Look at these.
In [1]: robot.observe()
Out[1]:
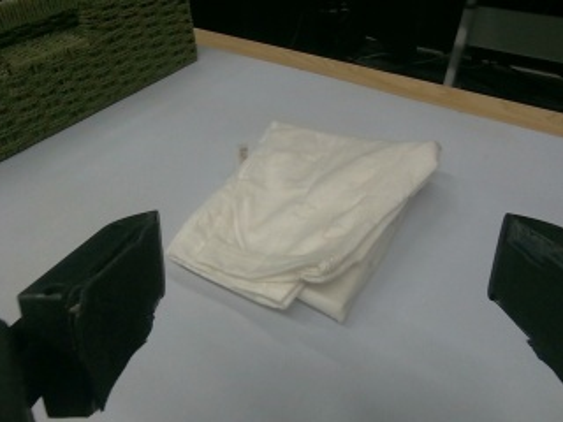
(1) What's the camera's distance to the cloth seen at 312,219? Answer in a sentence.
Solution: The camera's distance to the cloth seen at 312,219 comes out to 25.5 centimetres.
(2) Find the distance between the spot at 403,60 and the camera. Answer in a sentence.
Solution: The distance between the lens and the spot at 403,60 is 189.0 centimetres.
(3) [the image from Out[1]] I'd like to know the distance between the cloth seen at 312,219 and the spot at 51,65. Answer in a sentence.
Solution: Measured point to point, the cloth seen at 312,219 and the spot at 51,65 are 29.5 centimetres apart.
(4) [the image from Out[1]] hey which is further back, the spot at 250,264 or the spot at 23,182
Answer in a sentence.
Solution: Comparing the spot at 250,264 with the spot at 23,182, the object at greater depth is the spot at 23,182.
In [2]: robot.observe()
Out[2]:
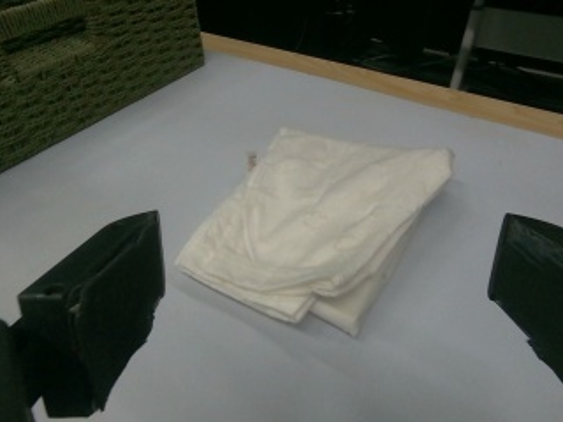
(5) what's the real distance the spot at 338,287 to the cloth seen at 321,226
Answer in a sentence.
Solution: The direct distance between the spot at 338,287 and the cloth seen at 321,226 works out to 6.4 centimetres.
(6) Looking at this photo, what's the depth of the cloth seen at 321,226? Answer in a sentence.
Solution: In this image, the depth of the cloth seen at 321,226 is roughly 25.3 centimetres.
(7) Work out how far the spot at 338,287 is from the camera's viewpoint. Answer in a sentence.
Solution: The spot at 338,287 is at a depth of 19.7 centimetres.
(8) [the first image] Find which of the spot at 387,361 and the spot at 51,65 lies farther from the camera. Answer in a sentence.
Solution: Between the spot at 387,361 and the spot at 51,65, the more distant from the lens is the spot at 51,65.
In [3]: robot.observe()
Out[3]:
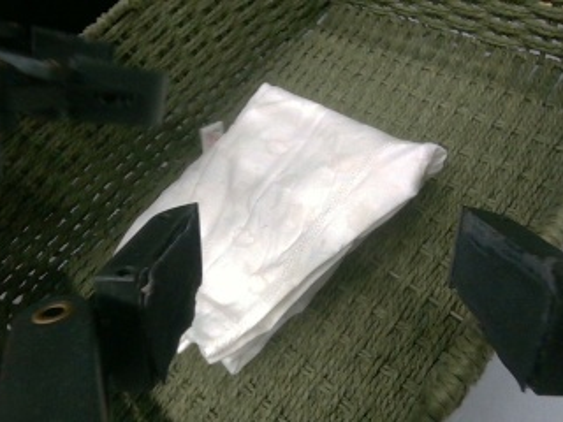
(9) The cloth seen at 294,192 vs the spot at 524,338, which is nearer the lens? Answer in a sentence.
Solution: Between the spot at 524,338 and the cloth seen at 294,192, the nearer to the camera turns out to be the spot at 524,338.
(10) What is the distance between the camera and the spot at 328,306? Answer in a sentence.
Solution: The depth of the spot at 328,306 is 22.2 centimetres.
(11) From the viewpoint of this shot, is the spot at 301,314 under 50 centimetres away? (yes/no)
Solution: yes
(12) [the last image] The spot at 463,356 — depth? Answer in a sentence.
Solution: Looking through the camera, the spot at 463,356 is about 7.9 centimetres away.
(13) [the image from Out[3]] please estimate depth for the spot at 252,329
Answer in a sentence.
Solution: By my estimate, the spot at 252,329 is 18.9 centimetres from the camera.
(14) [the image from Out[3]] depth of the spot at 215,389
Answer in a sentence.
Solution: From the lens, the spot at 215,389 is about 21.8 centimetres away.
